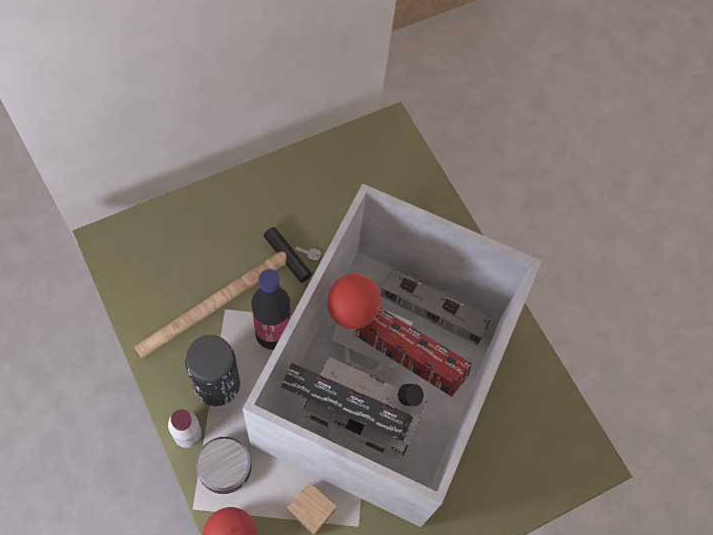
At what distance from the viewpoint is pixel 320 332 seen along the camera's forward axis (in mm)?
1490

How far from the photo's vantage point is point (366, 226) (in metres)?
1.459

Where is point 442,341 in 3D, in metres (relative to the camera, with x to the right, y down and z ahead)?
(0.147, 0.126, 1.497)

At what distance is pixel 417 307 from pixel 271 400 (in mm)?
306

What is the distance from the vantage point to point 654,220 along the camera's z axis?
2.485 meters

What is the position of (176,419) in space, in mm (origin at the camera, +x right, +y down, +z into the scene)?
(-273, 230, 1321)

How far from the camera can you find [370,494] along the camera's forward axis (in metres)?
1.324

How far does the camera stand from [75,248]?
7.675 ft

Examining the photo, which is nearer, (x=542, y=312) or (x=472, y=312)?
(x=472, y=312)

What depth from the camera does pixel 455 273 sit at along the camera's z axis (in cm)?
146.1

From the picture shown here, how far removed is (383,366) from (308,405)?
0.594ft

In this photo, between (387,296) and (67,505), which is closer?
(387,296)

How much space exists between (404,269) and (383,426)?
0.384 metres

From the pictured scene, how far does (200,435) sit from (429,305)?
434 millimetres

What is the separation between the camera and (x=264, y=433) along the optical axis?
1.281 meters

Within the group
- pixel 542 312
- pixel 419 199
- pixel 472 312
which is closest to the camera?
pixel 472 312

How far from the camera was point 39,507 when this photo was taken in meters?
2.058
